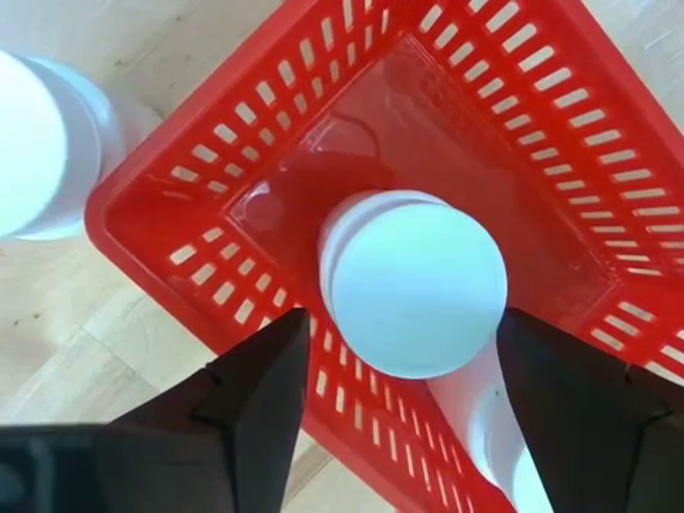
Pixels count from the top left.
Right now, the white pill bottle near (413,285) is 0.7 in from the gripper tips.
